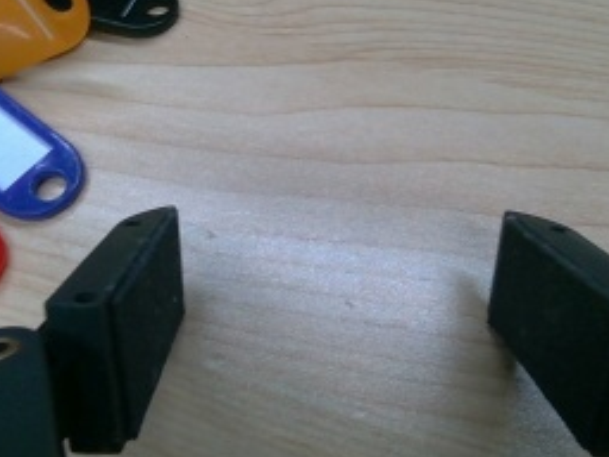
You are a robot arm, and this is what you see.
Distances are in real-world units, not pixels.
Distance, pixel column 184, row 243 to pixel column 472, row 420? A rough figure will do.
Roughly 3 inches.
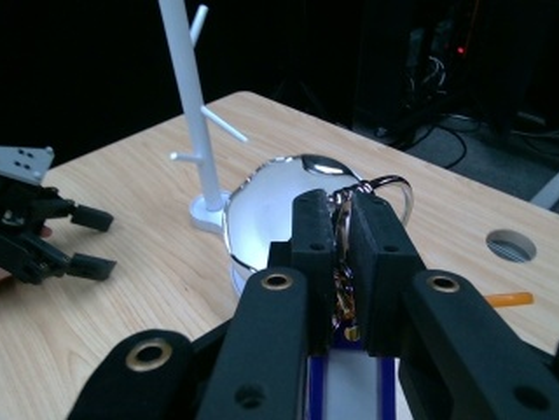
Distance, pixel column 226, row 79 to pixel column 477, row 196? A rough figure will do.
Roughly 44 inches.
